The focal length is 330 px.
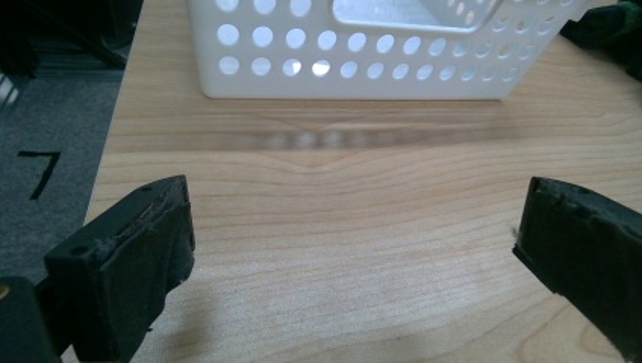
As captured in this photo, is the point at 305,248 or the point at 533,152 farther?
the point at 533,152

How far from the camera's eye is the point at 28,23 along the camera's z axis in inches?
41.46

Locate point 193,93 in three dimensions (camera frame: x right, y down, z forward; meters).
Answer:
(-0.067, -0.046, 0.171)

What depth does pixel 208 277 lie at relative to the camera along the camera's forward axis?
0.113 m

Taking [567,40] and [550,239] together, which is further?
[567,40]

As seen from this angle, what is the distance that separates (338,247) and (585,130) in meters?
0.199

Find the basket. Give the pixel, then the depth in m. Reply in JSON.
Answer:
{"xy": [364, 52], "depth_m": 0.163}

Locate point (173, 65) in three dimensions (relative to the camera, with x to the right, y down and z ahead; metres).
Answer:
(-0.082, -0.065, 0.182)

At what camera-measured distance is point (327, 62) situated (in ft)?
0.536

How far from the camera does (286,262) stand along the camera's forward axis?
0.398 feet

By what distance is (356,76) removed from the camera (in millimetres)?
174

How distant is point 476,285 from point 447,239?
0.069ft

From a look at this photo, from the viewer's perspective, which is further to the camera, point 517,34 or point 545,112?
point 545,112

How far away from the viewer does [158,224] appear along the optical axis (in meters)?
0.069

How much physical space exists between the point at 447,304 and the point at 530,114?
0.161 m

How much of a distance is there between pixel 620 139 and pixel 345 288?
223 mm

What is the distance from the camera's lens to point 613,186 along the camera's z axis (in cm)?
18.4

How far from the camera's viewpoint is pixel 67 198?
816 millimetres
